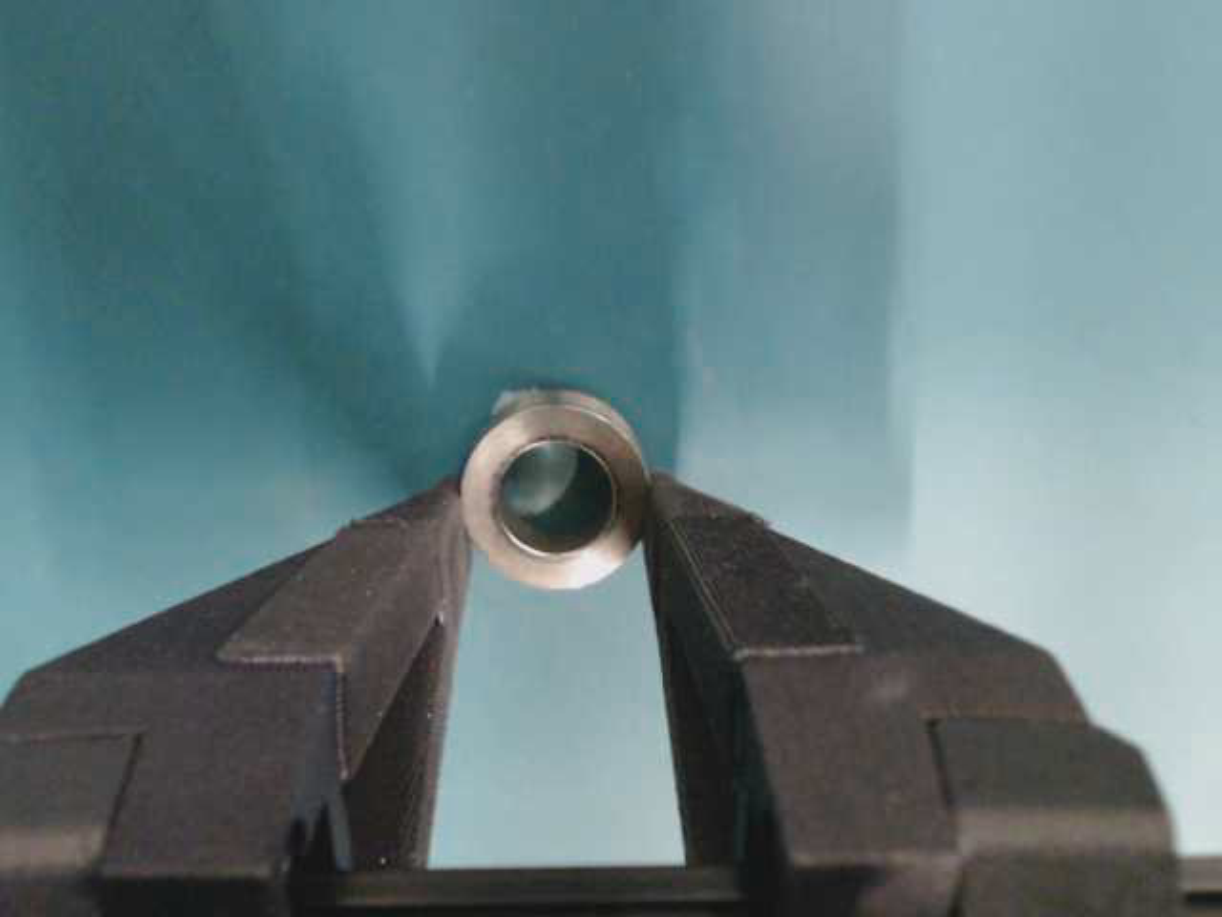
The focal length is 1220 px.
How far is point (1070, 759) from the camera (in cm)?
6.0
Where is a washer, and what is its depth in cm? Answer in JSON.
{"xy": [556, 558], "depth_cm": 13.4}
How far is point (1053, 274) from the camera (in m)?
0.137
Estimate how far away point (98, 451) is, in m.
0.140
